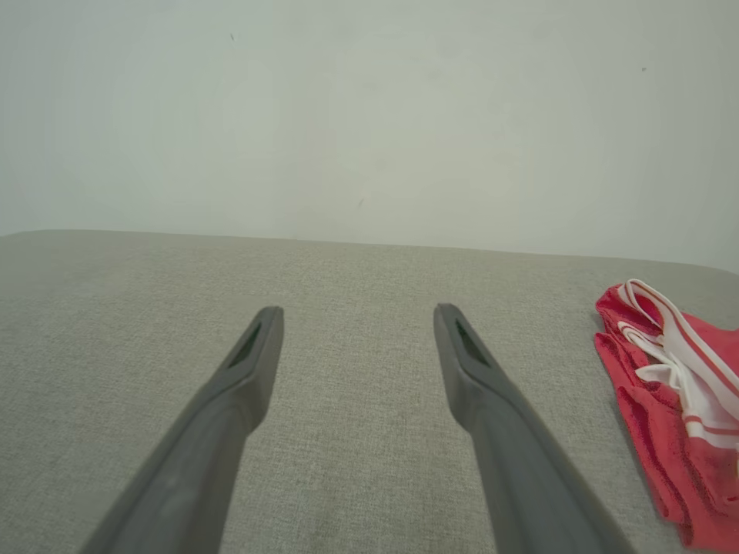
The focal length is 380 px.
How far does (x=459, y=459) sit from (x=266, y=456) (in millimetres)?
104

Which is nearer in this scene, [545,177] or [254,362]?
[254,362]

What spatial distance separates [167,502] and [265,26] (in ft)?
2.01

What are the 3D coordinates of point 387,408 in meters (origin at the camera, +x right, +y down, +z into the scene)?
(0.011, 0.080, 0.229)

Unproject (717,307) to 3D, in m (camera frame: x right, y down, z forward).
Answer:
(0.322, 0.028, 0.339)

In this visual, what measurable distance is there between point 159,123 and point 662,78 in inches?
29.03

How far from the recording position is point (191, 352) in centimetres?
27.2

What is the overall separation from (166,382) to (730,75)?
28.14 inches

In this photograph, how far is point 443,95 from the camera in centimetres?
52.6

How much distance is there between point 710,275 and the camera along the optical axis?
0.42 meters

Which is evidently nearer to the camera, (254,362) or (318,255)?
(254,362)

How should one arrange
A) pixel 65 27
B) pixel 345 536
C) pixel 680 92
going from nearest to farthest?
1. pixel 345 536
2. pixel 680 92
3. pixel 65 27

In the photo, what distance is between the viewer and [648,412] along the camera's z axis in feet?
0.66

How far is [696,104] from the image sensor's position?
18.93 inches

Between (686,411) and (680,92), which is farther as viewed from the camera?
(680,92)

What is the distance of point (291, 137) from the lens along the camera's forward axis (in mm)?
588

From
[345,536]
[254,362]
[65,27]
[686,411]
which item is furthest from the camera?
[65,27]

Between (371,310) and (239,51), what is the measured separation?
464mm

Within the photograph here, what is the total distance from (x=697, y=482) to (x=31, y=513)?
0.34 m

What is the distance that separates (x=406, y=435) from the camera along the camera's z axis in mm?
214

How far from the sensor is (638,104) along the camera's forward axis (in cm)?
49.3

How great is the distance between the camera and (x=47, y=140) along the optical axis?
65.8 centimetres

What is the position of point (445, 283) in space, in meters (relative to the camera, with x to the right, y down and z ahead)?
(0.072, 0.006, 0.360)
